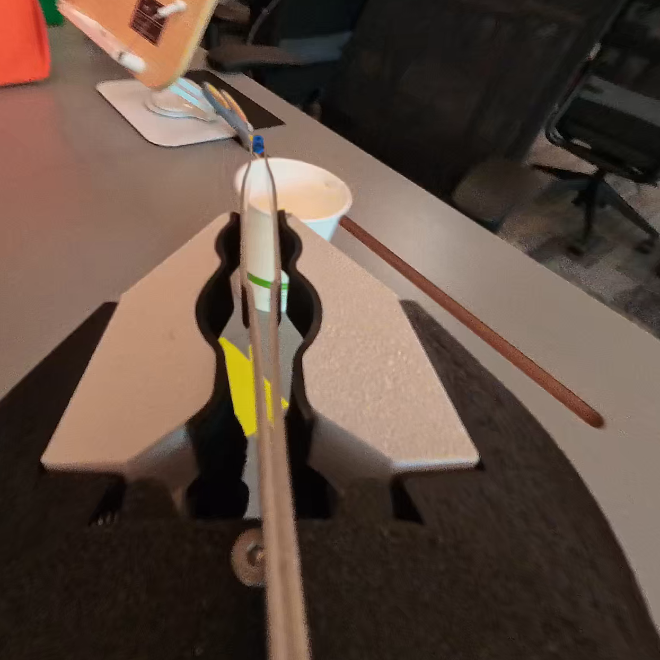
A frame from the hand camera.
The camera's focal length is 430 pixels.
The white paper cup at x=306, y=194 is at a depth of 35 cm.
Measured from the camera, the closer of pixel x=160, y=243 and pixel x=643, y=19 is pixel x=160, y=243.
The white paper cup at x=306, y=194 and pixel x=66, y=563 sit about 33 cm from each other.
